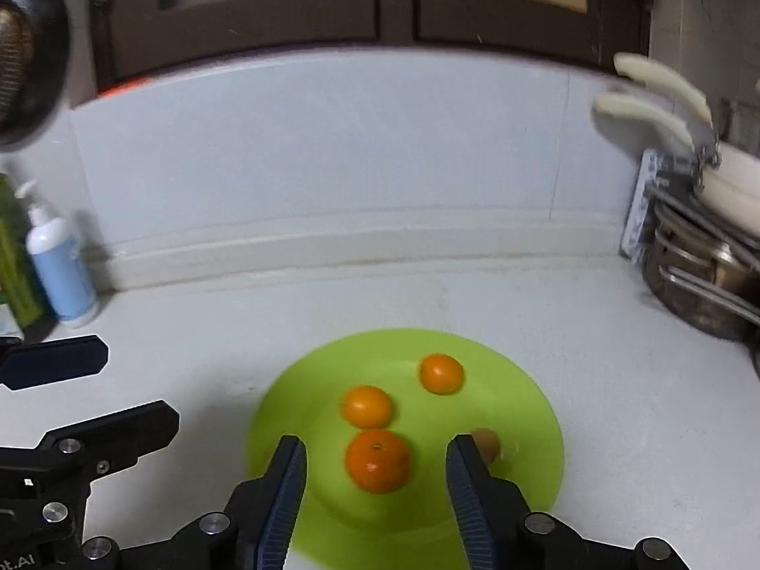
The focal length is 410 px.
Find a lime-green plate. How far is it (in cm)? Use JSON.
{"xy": [390, 539], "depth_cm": 22.3}
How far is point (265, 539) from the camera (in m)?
0.074
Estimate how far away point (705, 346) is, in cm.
36.5
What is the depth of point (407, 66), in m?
0.365
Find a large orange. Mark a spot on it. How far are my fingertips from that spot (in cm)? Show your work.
Where the fingertips would meet: pixel (379, 448), depth: about 12.9 cm
Large orange: pixel (375, 458), depth: about 23.9 cm
Ahead = object depth - fingertip depth = 23.9 - 12.9 = 11.0 cm
Right of the fingertips: about -0.1 cm
Down from the fingertips: about 3.8 cm
Straight-line distance = sqrt(ahead^2 + right^2 + down^2) = sqrt(11.0^2 + (-0.1)^2 + 3.8^2) = 11.6 cm
